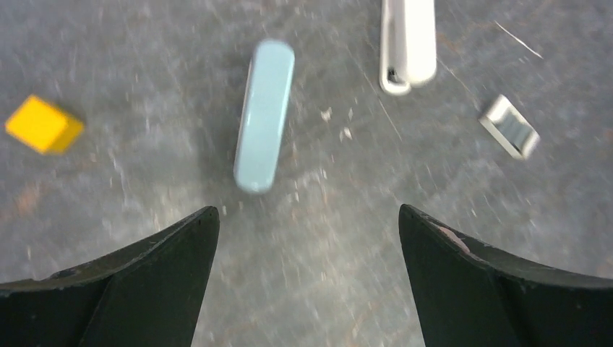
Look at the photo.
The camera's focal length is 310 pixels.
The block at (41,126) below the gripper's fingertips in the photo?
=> no
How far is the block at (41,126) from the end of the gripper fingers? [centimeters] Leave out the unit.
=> 18.3
